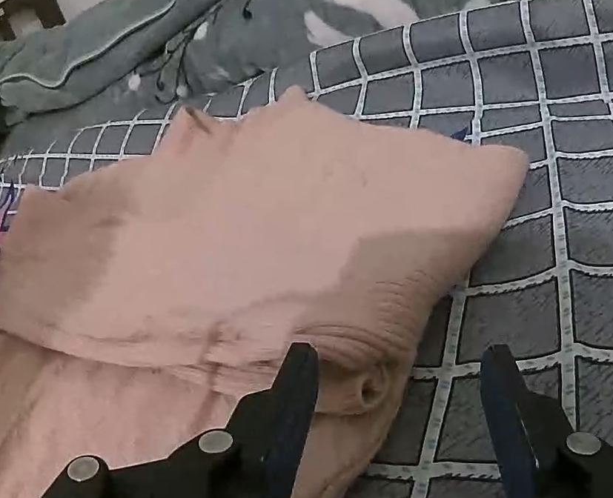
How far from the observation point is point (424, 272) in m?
0.160

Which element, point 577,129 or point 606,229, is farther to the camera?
point 577,129

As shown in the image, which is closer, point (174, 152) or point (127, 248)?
point (127, 248)

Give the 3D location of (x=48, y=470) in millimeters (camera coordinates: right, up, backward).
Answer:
(-118, -95, -161)

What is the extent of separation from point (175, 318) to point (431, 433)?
0.115 meters

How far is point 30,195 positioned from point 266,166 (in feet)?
0.830

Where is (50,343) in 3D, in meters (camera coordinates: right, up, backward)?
(-0.137, -0.049, -0.211)

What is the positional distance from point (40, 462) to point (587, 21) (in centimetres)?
37.6

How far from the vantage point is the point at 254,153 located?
300 mm

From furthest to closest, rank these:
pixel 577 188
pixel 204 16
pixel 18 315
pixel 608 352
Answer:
pixel 204 16
pixel 18 315
pixel 577 188
pixel 608 352

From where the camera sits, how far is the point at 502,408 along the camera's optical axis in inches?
3.45

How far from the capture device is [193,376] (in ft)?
0.569

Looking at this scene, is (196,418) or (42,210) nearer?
(196,418)

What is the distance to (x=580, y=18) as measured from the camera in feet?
0.707

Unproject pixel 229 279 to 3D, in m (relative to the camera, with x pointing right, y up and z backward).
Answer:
(-0.034, -0.013, -0.201)

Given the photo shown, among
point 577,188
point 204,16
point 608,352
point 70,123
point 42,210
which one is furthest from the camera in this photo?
point 70,123

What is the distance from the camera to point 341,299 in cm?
15.9

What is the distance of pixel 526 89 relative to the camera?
0.836ft

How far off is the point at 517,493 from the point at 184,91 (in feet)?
1.495

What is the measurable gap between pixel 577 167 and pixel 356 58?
193 millimetres

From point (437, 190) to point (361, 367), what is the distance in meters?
0.098

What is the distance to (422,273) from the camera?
16.0 centimetres

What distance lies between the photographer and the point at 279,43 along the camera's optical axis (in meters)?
0.362
